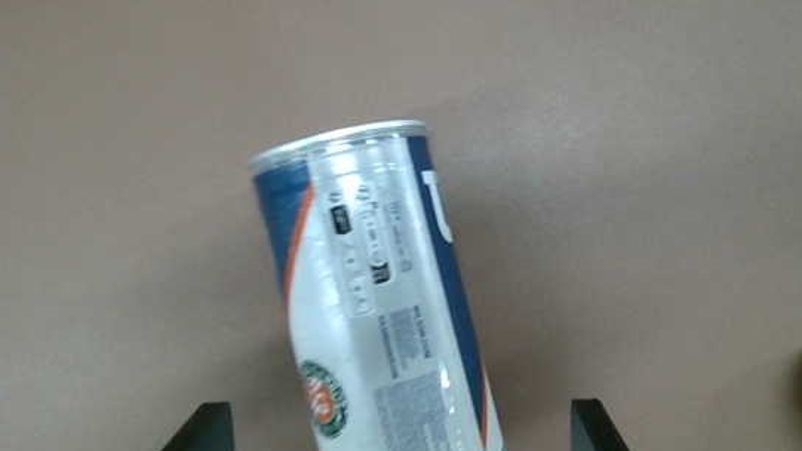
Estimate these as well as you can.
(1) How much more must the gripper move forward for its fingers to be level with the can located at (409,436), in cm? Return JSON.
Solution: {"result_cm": 4.2}
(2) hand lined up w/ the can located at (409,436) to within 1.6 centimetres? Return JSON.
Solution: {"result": false}
